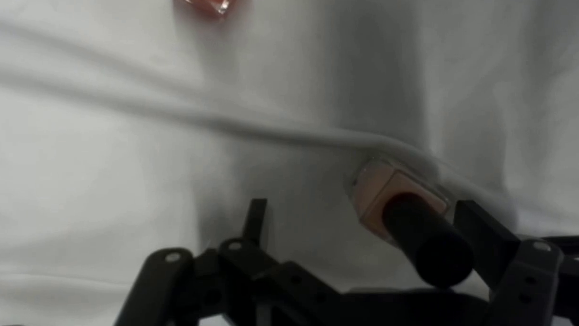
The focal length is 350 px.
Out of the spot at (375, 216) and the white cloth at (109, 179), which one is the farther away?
The white cloth at (109, 179).

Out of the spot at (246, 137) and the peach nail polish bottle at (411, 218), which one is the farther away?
The spot at (246, 137).

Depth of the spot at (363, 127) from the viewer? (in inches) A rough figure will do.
7 in.

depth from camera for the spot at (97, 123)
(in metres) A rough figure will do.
0.17 m.

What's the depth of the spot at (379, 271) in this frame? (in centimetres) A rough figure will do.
18 cm.

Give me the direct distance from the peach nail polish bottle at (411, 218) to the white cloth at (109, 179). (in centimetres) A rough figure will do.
14 cm.

